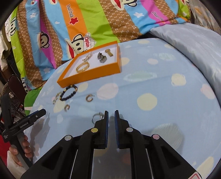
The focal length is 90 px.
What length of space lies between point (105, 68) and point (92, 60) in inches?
5.91

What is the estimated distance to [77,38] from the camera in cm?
45.1

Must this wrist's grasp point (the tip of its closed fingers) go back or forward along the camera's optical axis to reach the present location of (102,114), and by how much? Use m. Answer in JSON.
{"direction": "forward", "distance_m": 0.021}

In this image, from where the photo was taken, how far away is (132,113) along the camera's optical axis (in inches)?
5.17

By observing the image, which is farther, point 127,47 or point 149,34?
point 149,34

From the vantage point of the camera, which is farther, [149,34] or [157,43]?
[149,34]

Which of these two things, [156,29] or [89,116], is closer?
[89,116]

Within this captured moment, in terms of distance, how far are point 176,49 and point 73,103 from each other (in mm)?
360

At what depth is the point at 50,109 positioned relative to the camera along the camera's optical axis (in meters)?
0.22

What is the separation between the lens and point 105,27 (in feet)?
1.33

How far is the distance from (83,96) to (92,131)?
0.14m

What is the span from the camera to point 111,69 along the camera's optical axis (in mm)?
202

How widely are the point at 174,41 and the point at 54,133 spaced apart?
0.44m

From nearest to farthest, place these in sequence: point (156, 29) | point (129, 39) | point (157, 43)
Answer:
point (157, 43), point (156, 29), point (129, 39)

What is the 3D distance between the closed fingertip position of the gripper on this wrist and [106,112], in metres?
0.02

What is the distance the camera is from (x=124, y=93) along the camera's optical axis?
0.16 meters

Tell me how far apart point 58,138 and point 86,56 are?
12.88 inches

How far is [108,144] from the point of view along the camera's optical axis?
0.11 metres

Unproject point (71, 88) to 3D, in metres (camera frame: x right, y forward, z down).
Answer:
(-0.121, 0.245, -0.014)

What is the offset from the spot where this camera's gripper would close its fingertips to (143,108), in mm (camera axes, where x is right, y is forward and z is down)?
(51, 2, -11)

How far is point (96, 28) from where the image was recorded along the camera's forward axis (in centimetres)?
41.5

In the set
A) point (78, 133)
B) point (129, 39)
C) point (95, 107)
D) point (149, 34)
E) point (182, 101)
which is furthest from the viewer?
point (129, 39)

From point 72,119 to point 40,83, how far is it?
0.64m

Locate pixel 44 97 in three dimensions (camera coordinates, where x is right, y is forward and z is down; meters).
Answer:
(-0.288, 0.292, 0.021)

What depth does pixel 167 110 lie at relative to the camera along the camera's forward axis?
0.366 feet

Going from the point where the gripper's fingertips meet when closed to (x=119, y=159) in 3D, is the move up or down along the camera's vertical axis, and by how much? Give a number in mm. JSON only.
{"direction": "down", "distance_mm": 55}

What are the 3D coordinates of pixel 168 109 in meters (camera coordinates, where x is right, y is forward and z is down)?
(0.091, 0.111, 0.027)
